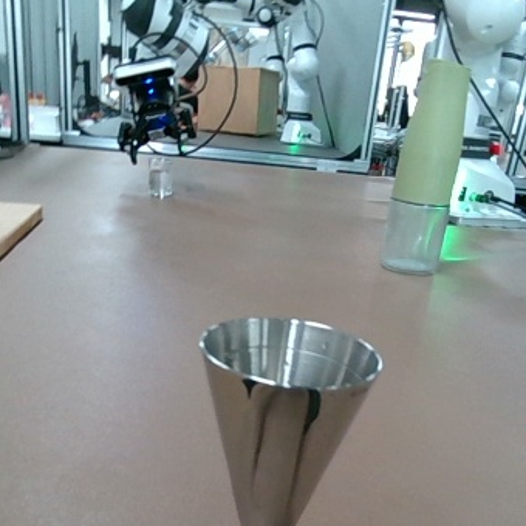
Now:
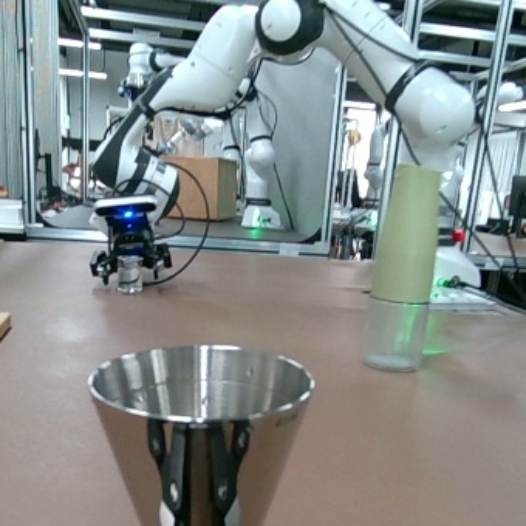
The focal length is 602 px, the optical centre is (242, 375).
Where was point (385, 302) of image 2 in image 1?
[405, 204]
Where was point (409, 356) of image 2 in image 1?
[426, 260]
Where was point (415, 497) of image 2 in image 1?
[405, 372]
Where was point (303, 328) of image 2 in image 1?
[327, 234]
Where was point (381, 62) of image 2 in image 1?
out of view
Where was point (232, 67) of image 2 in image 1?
out of view
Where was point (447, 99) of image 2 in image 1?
out of view
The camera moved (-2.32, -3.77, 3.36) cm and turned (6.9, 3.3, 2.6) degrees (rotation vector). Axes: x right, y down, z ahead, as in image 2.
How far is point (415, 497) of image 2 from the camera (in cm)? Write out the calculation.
Match in image 1: (405, 372)
Lens distortion: small
Without the rotation = (405, 372) rotated by (-6.9, -3.3, -2.6) degrees = (370, 438)
Parallax in y = 438 - 497 = -59 px
Pixels from centre = 438 - 375 = 63 px
Depth = (focal length × move down - pixels from centre × move ahead) / parallax = (602 × (-3.77) - 63 × 3.36) / (-59) = (-2269.54 - 211.68) / (-59) = -2481.22 / (-59) = 42.1 cm
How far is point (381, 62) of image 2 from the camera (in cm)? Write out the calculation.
Match in image 1: out of view, so can't triangulate
Depth by eye ≈ 105.8 cm
